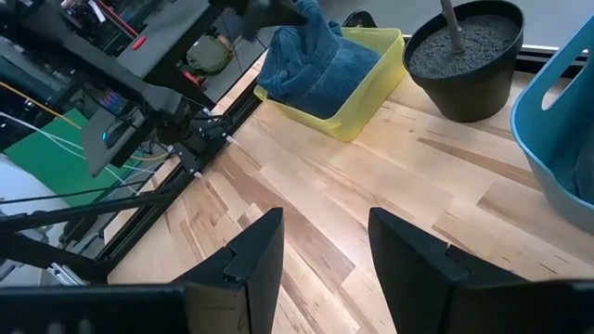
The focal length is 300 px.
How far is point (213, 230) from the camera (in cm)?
54.8
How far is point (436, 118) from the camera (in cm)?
40.8
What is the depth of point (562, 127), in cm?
27.3
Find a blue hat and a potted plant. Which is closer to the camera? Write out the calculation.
Blue hat: pixel (320, 59), depth: about 48.7 cm
Potted plant: pixel (464, 56), depth: about 33.0 cm
Depths: 33.0 < 48.7
Answer: potted plant
